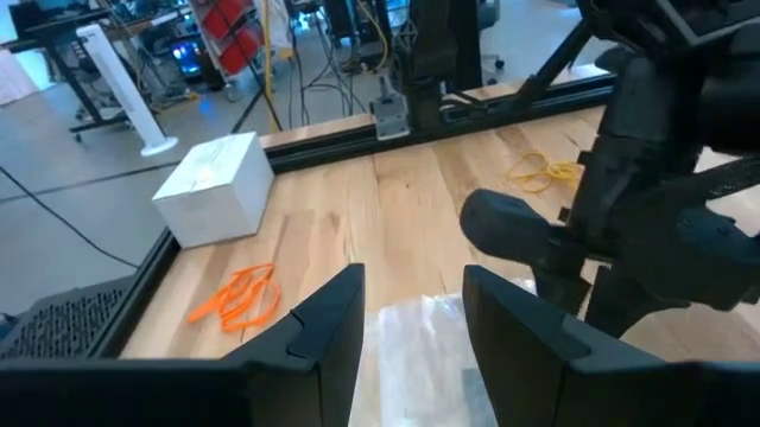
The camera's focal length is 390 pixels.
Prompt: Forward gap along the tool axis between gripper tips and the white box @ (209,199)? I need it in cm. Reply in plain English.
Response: Only counting the approach direction, the white box @ (209,199) is forward of the fingertip plane by 34.1 centimeters.

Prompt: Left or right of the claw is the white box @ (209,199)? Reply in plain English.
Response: To line up with the white box @ (209,199), the gripper must shift left.

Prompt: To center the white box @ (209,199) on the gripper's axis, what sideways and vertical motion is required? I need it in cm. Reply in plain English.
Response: Aligning the claw with the white box @ (209,199) in the gripper frame takes 21.9 centimeters to the left and 8.2 centimeters down.

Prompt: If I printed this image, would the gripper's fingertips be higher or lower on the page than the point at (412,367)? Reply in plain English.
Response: The gripper's fingertips are higher in the image.

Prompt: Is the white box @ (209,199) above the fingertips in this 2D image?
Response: Yes.

